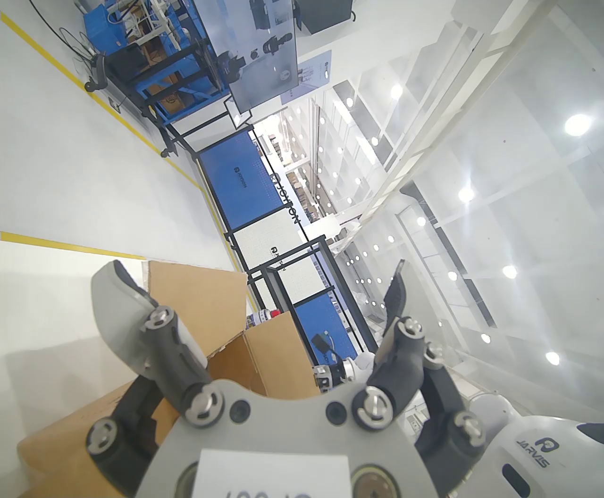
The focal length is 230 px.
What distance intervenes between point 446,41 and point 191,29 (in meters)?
4.269

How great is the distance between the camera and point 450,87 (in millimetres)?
3951

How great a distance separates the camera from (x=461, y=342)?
608.1 centimetres

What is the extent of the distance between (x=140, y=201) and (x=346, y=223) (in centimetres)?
617.9

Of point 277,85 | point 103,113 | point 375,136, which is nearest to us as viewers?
point 103,113

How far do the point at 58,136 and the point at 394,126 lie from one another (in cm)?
602.7

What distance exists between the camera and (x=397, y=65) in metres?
4.458

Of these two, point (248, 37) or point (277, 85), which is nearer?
point (248, 37)

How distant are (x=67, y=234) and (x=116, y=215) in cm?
43.3

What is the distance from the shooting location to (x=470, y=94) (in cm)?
407.2

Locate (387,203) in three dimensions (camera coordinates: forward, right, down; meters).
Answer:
(7.018, 3.087, -1.569)

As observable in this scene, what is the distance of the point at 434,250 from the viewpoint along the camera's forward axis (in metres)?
6.079

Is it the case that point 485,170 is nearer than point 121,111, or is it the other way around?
point 121,111

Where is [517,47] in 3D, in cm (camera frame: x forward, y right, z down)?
(310.4, 368.3, -331.1)

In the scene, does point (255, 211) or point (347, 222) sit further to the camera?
point (347, 222)

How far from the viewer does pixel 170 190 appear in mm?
2393

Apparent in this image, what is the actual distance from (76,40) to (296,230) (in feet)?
9.878

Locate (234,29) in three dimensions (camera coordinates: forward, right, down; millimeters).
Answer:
(2003, -506, -2114)

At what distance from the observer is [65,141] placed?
1258 mm

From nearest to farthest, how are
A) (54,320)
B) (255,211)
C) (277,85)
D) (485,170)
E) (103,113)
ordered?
(54,320) → (103,113) → (277,85) → (255,211) → (485,170)

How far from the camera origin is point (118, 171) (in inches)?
65.14

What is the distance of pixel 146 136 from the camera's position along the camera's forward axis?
240.3 centimetres

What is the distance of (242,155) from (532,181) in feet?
17.192
